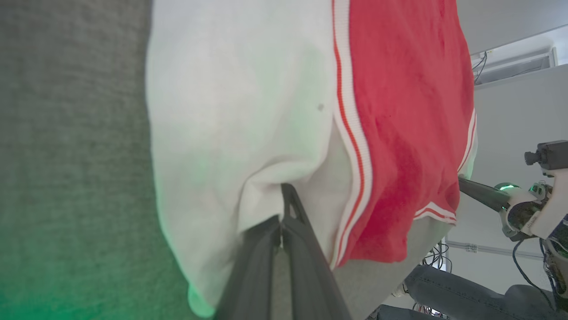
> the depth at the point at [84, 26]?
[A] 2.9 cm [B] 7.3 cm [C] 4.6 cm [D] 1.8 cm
[C]
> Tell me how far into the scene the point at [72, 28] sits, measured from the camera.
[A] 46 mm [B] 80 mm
[A]
